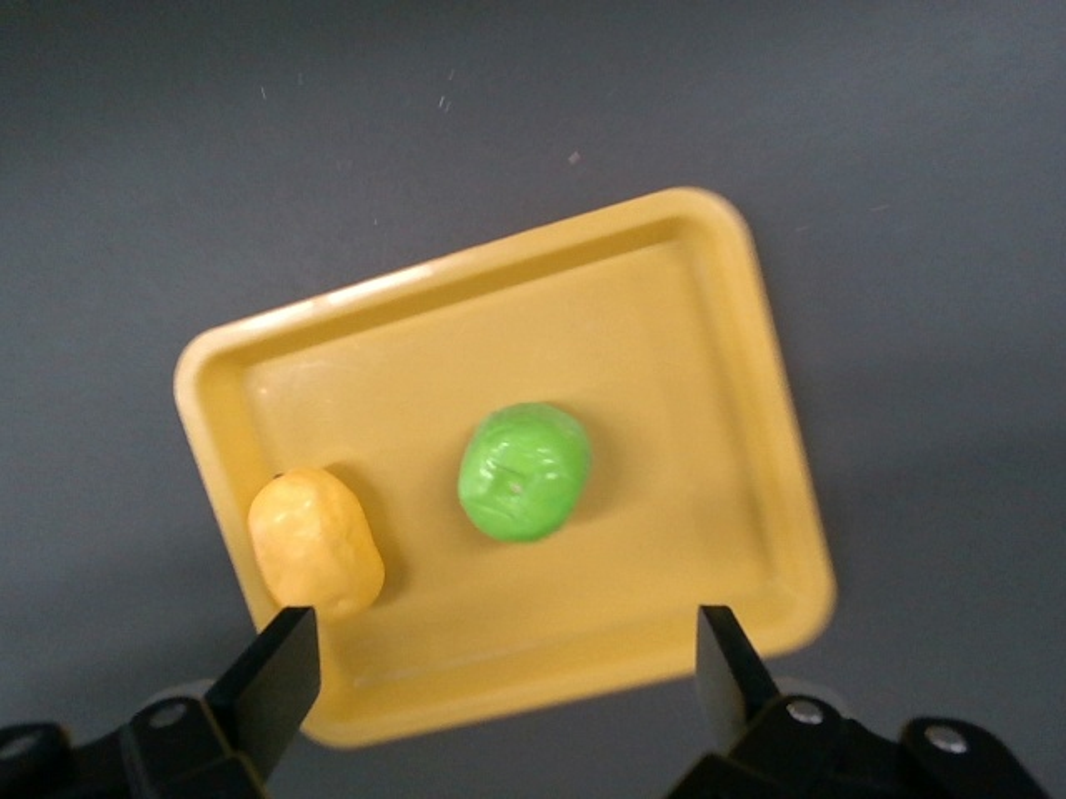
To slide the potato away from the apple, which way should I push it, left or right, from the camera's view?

left

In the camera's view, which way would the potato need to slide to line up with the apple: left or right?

right

